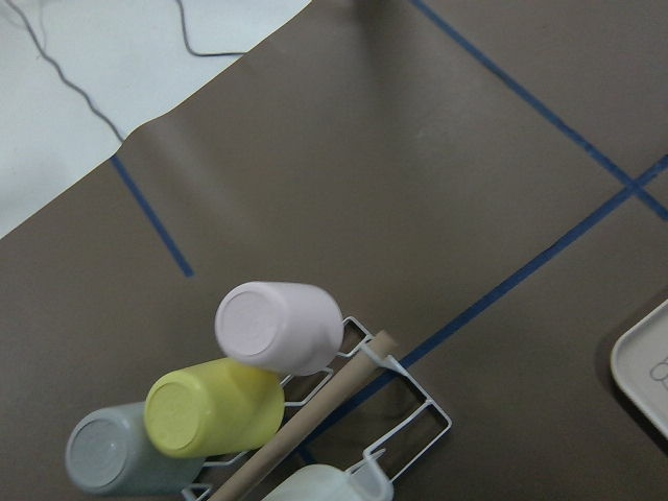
(1) Would the point at <110, 272> be farther from the viewpoint than the point at <360, 416>?
Solution: yes
(2) Note to self: check how much farther the point at <108, 145> is from the camera than the point at <627, 80>.
Solution: about 0.249 meters
(3) Could you estimate how far the point at <180, 57> is from the camera?
Solution: about 0.749 meters
(4) distance camera the point at <531, 128>
Solution: about 0.489 meters
(5) The point at <405, 110>: more than 1 meter from the lens or not?
Solution: no
(6) What's the length of the vector from the point at <531, 128> to the point at <110, 272>?
Solution: about 0.479 meters
